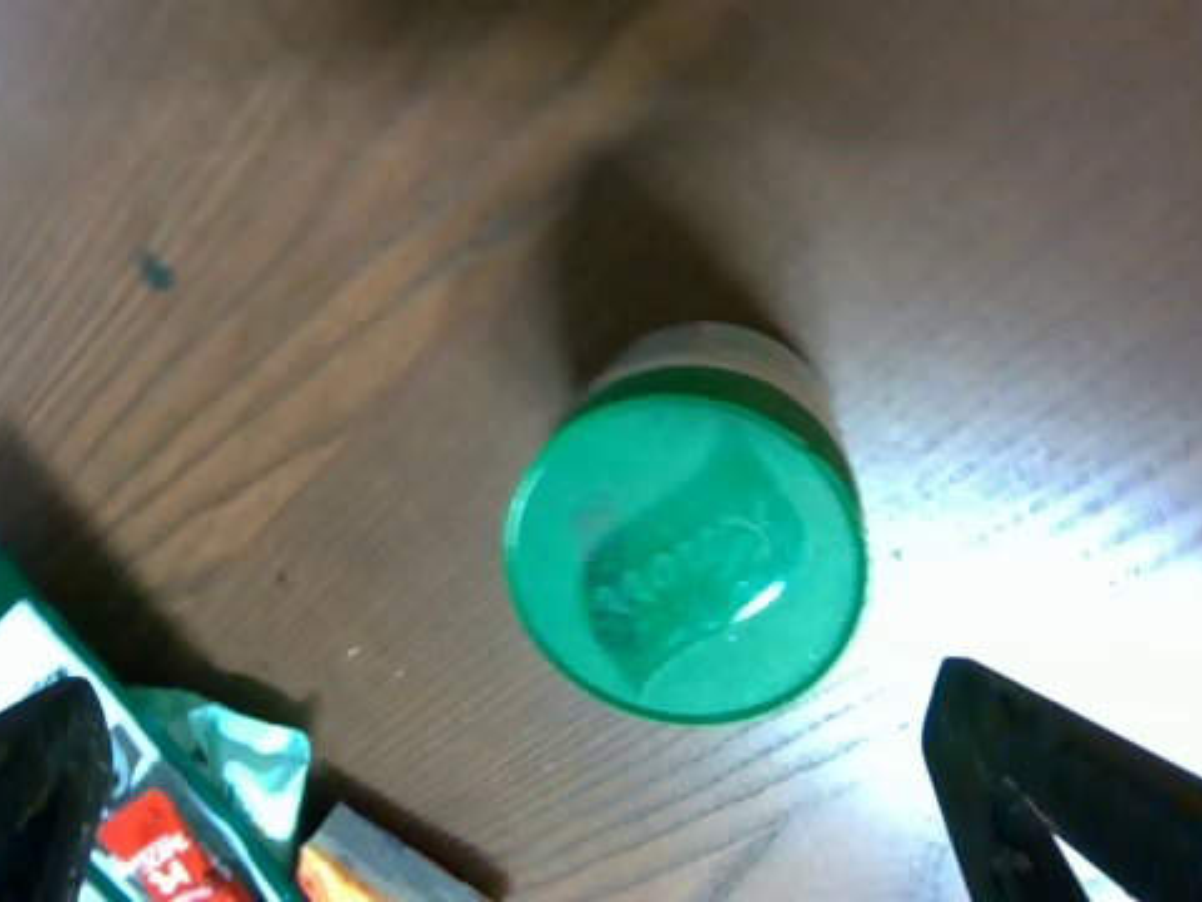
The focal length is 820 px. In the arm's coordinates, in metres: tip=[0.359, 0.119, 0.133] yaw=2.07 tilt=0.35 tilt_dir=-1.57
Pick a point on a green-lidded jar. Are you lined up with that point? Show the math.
Green-lidded jar: pixel (684, 534)
Going straight down, the gripper lands at: (603, 555)
Error right in the image ~ 0.015 m
Error up in the image ~ 0.006 m
Image right, in the arm's axes = (cos(yaw), sin(yaw)) = (cos(2.07), sin(2.07)) = (-0.479, 0.878)
Image up, in the arm's axes = (-sin(yaw), cos(yaw)) = (-0.878, -0.479)
Move = error right * image right + error up * image up = 0.015 * (-0.479, 0.878) + 0.006 * (-0.878, -0.479) = (-0.012, 0.010) m
Goal = tip + move = (0.359, 0.119) + (-0.012, 0.010) = (0.347, 0.129) m
Distance to move = sqrt((-0.012)**2 + 0.010**2) = 0.016 m
Lined up (within 0.02 m)? 0.016 < 0.02, so yes
